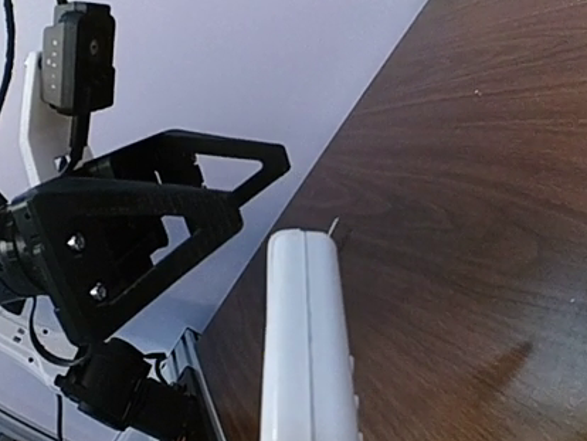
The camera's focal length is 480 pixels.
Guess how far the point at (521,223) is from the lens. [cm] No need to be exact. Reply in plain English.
The z-distance from the camera to the point at (521,223) is 29 cm.

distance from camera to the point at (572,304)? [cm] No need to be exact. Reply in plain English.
In camera coordinates, the point at (572,304) has a depth of 22 cm.

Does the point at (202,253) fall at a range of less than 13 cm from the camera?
No.

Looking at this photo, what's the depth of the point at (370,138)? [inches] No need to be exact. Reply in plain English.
The depth of the point at (370,138) is 22 in.

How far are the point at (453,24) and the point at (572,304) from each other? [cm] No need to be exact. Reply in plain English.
Straight-line distance, the point at (453,24) to the point at (572,304): 46 cm.

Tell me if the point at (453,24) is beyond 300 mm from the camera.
Yes.

